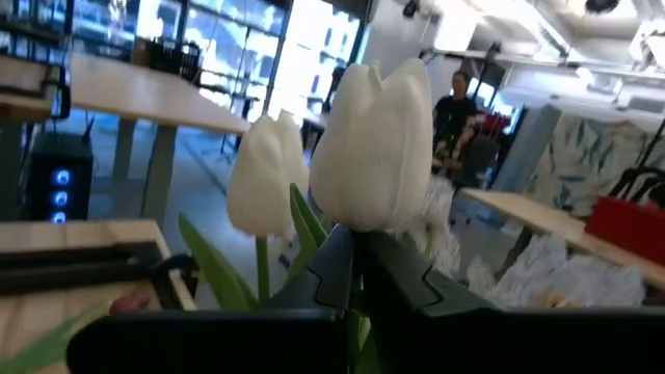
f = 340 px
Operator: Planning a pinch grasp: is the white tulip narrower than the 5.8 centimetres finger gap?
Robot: yep
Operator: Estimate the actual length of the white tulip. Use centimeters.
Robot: 4.9 centimetres
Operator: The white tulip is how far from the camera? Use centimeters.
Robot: 9.4 centimetres
